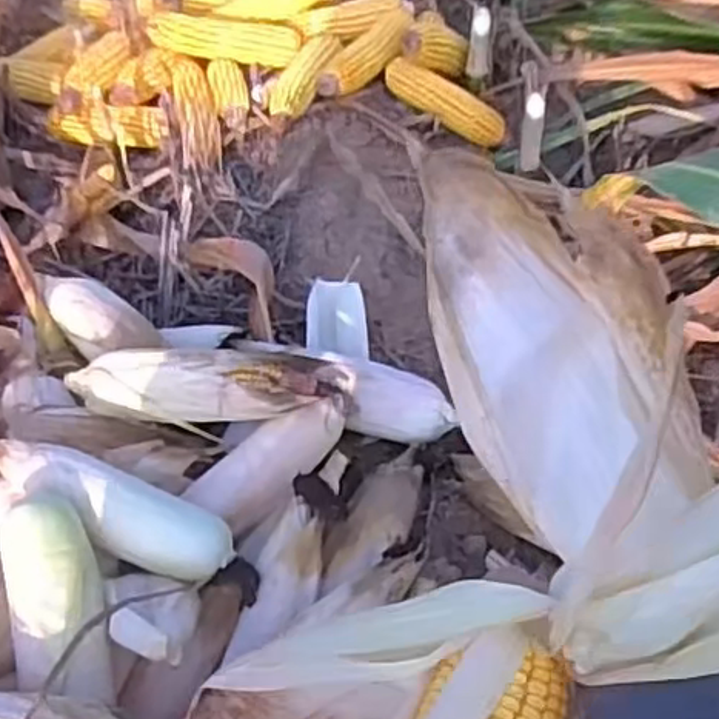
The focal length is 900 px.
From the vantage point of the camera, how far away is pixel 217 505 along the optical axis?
78.3 centimetres

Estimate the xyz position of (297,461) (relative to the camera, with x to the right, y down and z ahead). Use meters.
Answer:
(-0.057, 0.097, 0.821)

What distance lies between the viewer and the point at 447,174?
0.948ft

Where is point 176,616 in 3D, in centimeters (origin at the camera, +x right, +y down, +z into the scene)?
(-14.1, 19.9, 66.7)

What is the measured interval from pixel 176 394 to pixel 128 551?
16.2 cm

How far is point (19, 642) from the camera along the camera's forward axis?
649 millimetres

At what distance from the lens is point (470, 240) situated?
11.51 inches

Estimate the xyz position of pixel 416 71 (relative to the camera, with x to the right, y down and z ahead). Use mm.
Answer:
(81, -400, 1403)

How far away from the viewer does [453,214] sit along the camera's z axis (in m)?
0.292

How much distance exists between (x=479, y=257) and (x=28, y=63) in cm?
133.0

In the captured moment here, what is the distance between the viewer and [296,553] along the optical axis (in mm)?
743

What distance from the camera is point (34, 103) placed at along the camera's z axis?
1389 mm

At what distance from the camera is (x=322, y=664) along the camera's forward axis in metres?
0.372

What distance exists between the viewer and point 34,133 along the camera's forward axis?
1.362m

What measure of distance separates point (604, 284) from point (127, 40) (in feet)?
4.209

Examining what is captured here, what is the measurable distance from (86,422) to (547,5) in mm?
1055
